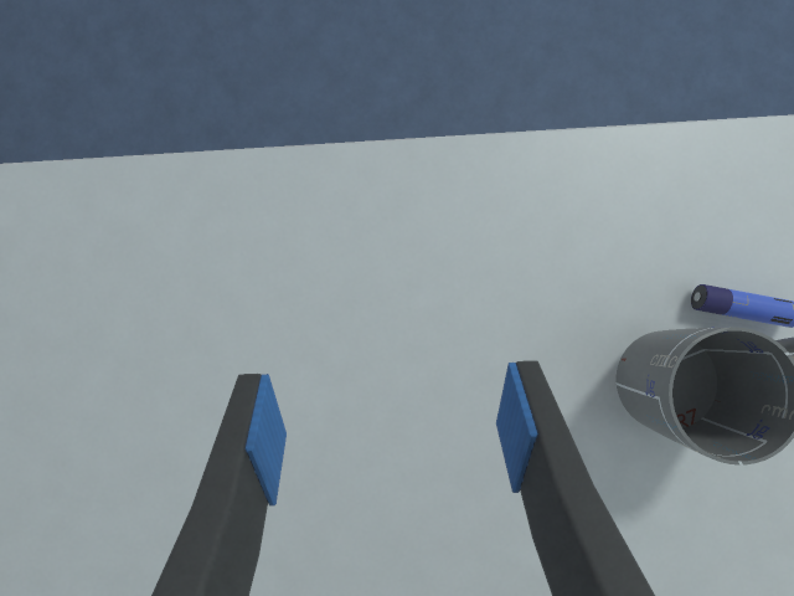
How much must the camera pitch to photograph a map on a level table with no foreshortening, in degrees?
3°

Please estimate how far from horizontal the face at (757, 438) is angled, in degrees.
89°

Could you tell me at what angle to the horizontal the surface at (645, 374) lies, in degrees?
88°

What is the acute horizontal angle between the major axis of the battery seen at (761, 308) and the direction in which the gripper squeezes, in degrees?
13°

